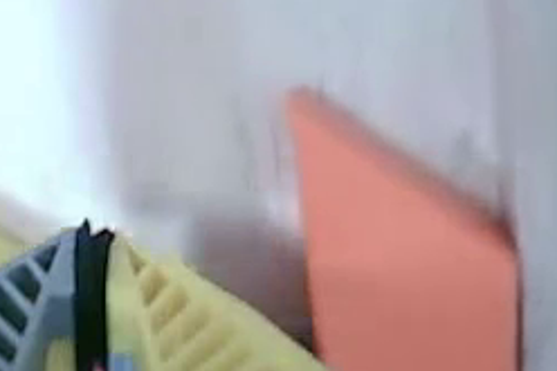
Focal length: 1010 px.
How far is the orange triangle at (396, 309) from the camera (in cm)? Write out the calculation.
Physical size: about 2.8 cm
Edges: (312, 320), (515, 295)
Size in the image = sqrt((515 - 312)^2 + (320 - 295)^2) = 205 px
Depth = focal length * physical size / size in the image = 1010 * 2.8 / 205 = 13.8 cm
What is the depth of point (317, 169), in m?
0.13
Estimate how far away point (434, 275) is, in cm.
14.0
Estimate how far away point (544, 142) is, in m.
0.13
